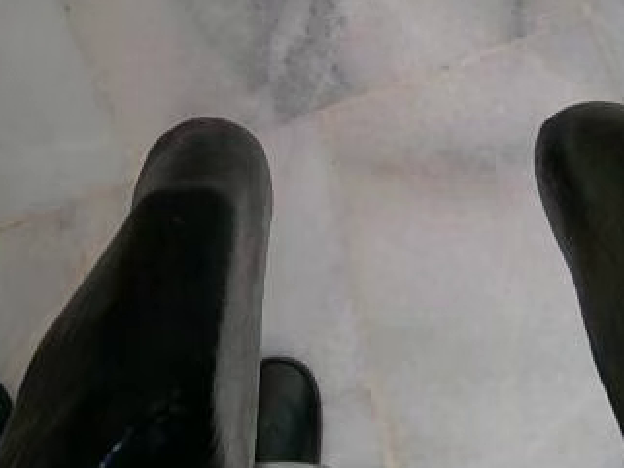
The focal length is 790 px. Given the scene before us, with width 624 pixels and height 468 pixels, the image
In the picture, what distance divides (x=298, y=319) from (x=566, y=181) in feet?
1.89

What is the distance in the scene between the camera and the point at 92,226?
67.5 centimetres

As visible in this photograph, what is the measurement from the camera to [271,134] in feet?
2.20

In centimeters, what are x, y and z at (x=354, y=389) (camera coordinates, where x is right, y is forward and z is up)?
(3.6, 66.5, -12.6)

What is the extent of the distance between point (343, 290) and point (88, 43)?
1.015ft

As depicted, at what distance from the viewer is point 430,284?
66.3 centimetres

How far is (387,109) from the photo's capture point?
66.7cm

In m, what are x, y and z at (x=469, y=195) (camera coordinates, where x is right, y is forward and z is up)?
(0.133, 0.664, 0.034)

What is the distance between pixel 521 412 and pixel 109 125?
0.42 meters

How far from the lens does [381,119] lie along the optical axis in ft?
2.19

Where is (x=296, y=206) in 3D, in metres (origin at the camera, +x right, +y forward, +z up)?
(-0.013, 0.669, 0.024)

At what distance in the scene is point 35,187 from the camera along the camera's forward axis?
67.8cm

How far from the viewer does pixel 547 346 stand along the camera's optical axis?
0.66 m

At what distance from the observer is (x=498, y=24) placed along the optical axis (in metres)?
0.67

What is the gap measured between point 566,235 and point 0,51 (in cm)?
67.6

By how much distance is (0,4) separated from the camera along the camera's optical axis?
68.1 centimetres

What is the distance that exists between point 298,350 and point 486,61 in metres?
0.29

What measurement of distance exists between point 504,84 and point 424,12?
9.3 cm
